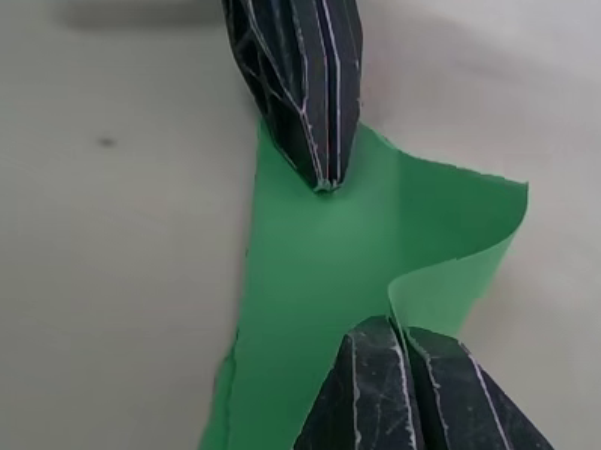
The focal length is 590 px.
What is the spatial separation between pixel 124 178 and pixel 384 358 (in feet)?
0.32

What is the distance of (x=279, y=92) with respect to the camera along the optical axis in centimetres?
14.3

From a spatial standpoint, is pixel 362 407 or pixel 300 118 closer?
pixel 362 407

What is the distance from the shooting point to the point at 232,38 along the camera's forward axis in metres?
0.15

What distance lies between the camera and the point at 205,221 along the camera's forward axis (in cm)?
14.6

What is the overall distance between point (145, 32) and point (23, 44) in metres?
0.03

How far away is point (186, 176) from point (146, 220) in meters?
0.02

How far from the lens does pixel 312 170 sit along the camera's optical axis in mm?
145

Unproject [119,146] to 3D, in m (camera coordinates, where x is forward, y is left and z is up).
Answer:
(0.156, 0.045, 0.019)

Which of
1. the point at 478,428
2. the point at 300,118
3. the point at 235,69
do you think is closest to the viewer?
the point at 478,428

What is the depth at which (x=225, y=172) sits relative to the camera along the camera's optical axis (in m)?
0.16

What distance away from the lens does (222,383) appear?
0.12m

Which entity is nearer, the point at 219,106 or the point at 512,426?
the point at 512,426

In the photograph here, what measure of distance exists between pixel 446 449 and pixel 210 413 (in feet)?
0.22

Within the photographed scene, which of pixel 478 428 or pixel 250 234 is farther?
pixel 250 234

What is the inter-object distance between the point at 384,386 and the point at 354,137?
0.10m

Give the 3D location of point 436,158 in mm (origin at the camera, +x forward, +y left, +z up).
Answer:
(169, -39, 19)

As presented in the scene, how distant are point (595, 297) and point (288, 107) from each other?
3.79 inches

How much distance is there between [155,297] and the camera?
131mm

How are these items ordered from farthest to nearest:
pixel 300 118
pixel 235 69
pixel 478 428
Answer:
pixel 235 69, pixel 300 118, pixel 478 428

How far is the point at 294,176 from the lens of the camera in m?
0.15

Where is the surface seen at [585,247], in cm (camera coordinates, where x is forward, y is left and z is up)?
(16.3, -8.3, -0.6)

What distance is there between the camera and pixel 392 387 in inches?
2.73
